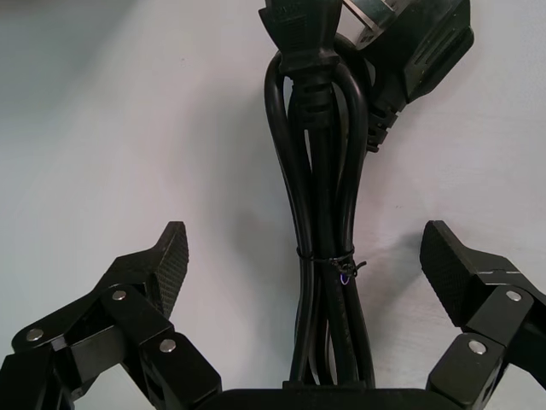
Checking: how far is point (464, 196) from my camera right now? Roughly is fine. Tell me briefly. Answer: 149 mm.
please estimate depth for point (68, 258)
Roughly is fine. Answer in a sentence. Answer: I'd estimate 230 mm.
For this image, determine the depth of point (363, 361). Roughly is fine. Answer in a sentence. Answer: That's 143 mm.
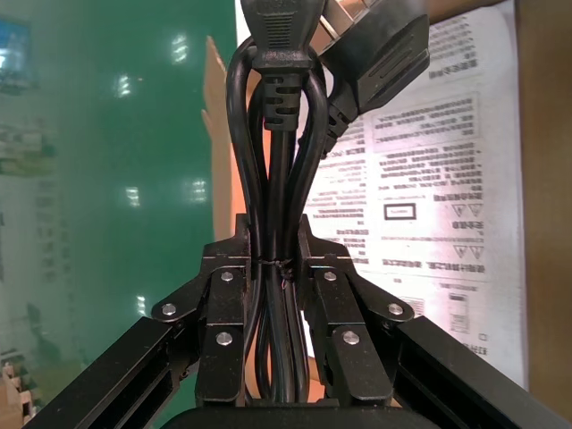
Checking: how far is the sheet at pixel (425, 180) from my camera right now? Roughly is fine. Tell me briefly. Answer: 225 mm.
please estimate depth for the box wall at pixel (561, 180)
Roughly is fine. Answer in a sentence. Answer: I'd estimate 186 mm.
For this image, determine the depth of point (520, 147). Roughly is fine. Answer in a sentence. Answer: That's 195 mm.
